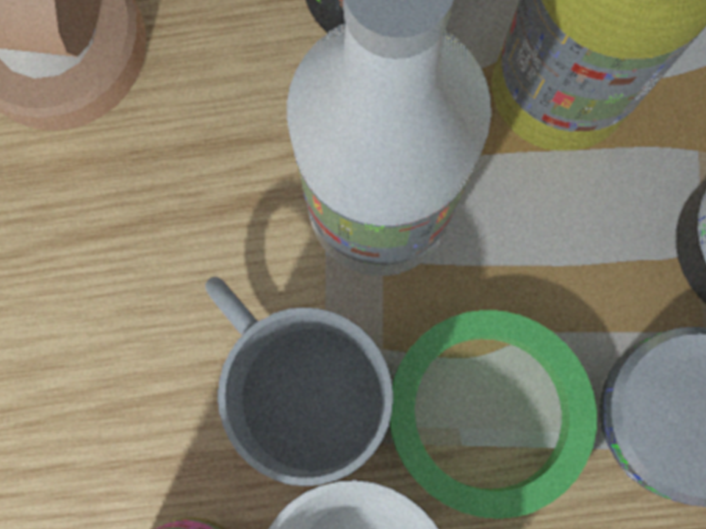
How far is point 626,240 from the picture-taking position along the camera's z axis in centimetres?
57.7

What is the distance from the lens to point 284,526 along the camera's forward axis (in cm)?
49.1

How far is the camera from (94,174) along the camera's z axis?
0.585 meters

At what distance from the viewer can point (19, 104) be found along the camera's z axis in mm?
555

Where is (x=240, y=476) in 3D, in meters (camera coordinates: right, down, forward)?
(-0.060, 0.111, 0.561)

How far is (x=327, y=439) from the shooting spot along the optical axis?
55.9 cm

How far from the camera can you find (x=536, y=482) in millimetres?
536

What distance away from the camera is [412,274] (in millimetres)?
575

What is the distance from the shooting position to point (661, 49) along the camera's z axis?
427 mm

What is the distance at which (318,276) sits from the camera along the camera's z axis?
576 millimetres
